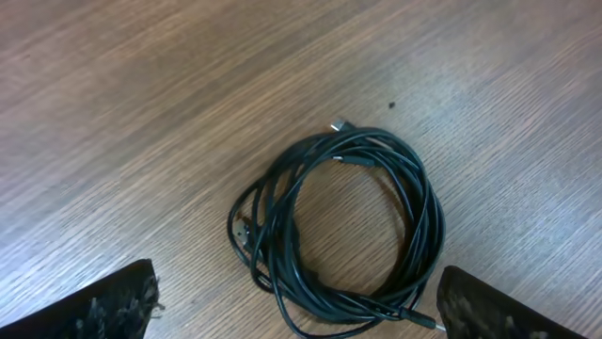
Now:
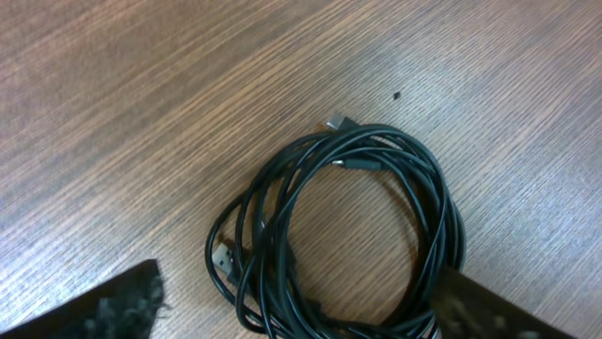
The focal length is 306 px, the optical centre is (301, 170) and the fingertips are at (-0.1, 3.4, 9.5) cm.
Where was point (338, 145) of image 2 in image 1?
[338, 143]
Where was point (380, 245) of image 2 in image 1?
[371, 230]
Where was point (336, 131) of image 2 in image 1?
[336, 132]
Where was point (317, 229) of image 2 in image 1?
[319, 212]
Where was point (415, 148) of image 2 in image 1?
[404, 150]
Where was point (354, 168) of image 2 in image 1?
[351, 163]
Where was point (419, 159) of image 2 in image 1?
[408, 159]
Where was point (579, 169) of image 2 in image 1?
[554, 176]
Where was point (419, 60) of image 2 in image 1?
[413, 76]
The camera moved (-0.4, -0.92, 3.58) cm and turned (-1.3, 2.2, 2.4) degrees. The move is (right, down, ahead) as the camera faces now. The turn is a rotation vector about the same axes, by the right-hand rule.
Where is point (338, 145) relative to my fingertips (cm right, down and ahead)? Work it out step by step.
Match in image 1: (338, 143)
Lens distortion: small
With the camera's turn undone = (338, 143) rotated by (1.3, -2.2, -2.4) degrees = (325, 135)
Shift in x = 325 - 338 = -13 px
Pixels from centre = 325 - 301 = 24 px
Depth = (focal length * move right - pixels from centre * move ahead) / shift = (306 * (-0.4) - 24 * 3.58) / (-13) = (-122.4 - 85.92) / (-13) = -208.32 / (-13) = 16.0 cm
Right of the camera = (x - centre x) * depth / focal length = (338 - 301) * 16.0 / 306 = 1.9 cm
Down from the camera = (y - centre y) * depth / focal length = (145 - 170) * 16.0 / 306 = -1.3 cm
Offset = (right, down, depth) - fingertips = (1.9, -1.3, 16.0) - (-0.1, 3.4, 9.5) = (2.0, -4.7, 6.5) cm
Between the fingers? no
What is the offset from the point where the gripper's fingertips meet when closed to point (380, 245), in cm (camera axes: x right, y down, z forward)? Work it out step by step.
Match in image 1: (371, 230)
Lens distortion: small
With the camera's turn undone = (371, 230) rotated by (1.3, -2.2, -2.4) degrees = (361, 220)
Shift in y = 220 - 245 = -25 px
Pixels from centre = 220 - 170 = 50 px
Depth = (focal length * move down - pixels from centre * move ahead) / shift = (306 * (-0.92) - 50 * 3.58) / (-25) = (-281.52 - 179) / (-25) = -460.52 / (-25) = 18.4 cm
Right of the camera = (x - centre x) * depth / focal length = (380 - 301) * 18.4 / 306 = 4.8 cm
Down from the camera = (y - centre y) * depth / focal length = (245 - 170) * 18.4 / 306 = 4.5 cm
Offset = (right, down, depth) - fingertips = (4.8, 4.5, 18.4) - (-0.1, 3.4, 9.5) = (4.9, 1.1, 8.9) cm
Between the fingers? no
